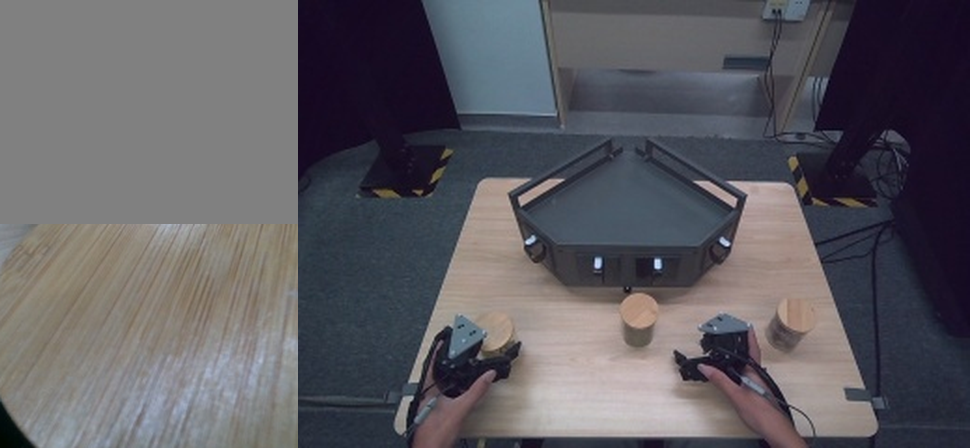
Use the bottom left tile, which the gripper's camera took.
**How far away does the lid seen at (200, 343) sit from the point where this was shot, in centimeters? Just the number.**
4.6

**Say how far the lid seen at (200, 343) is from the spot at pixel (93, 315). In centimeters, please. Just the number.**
1.7

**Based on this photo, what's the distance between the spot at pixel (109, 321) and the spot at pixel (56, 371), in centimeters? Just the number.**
1.1

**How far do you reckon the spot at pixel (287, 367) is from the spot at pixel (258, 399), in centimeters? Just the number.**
0.7

